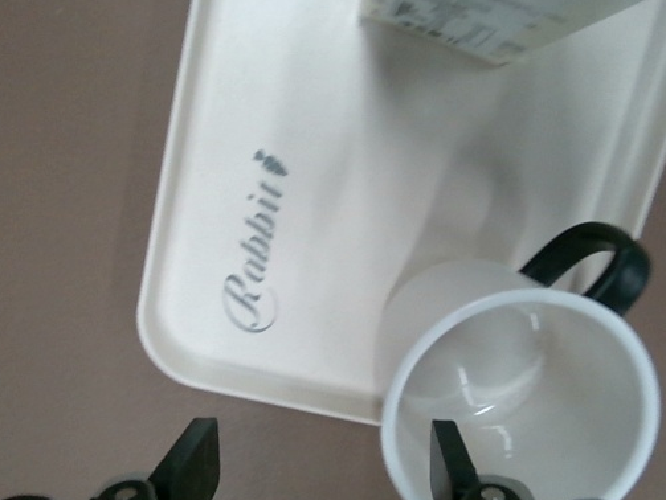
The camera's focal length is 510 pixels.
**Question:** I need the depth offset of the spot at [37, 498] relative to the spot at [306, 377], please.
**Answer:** About -5.8 inches

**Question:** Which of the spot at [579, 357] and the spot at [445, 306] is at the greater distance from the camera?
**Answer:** The spot at [579, 357]

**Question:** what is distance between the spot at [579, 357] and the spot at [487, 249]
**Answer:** About 2.5 inches

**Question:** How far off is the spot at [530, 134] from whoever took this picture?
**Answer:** About 9.3 inches

